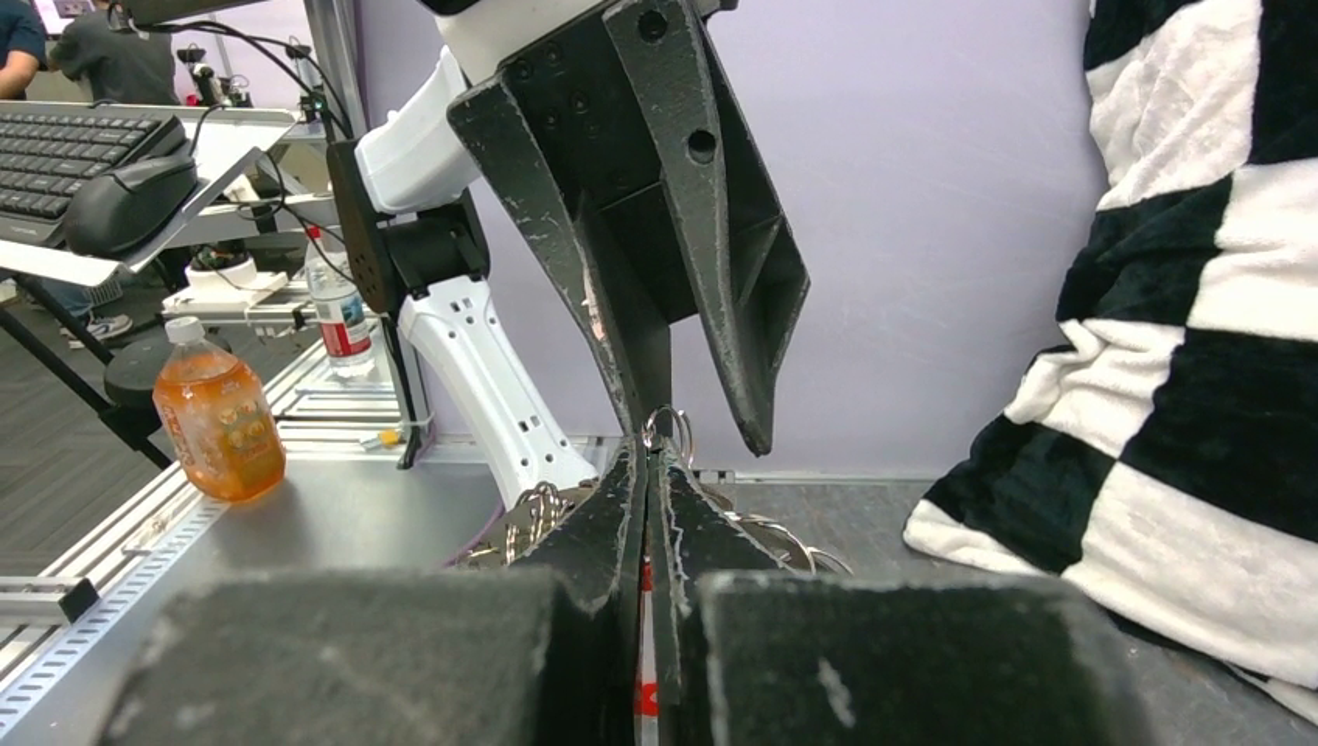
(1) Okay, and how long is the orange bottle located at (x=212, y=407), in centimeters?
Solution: 20.2 cm
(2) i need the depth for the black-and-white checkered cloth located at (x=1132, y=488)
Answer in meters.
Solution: 0.531 m
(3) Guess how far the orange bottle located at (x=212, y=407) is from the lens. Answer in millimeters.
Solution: 674 mm
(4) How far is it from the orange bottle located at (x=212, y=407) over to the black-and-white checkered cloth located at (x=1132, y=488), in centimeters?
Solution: 84.2 cm
